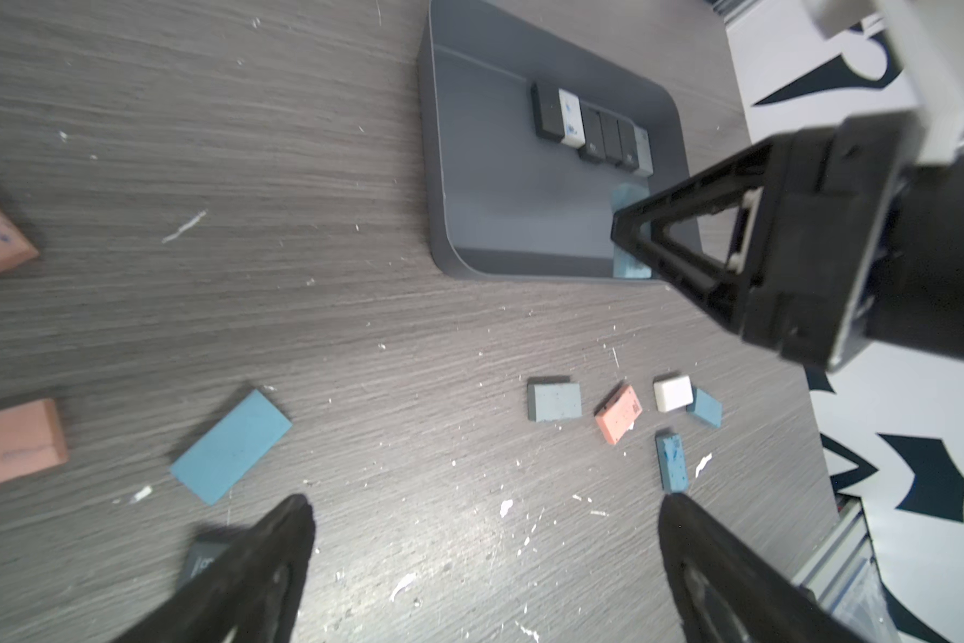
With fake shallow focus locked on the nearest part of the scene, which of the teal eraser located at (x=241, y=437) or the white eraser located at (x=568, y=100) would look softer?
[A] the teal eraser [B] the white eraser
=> [B]
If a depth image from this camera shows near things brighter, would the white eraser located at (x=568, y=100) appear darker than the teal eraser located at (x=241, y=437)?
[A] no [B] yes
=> [B]
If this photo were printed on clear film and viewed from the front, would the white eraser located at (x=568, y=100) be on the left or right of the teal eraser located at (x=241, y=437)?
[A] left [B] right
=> [B]
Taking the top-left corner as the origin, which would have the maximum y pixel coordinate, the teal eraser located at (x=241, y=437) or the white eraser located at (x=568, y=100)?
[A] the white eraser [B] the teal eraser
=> [B]
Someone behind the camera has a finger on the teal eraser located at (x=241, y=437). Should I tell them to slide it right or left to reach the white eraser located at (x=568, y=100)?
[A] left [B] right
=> [B]
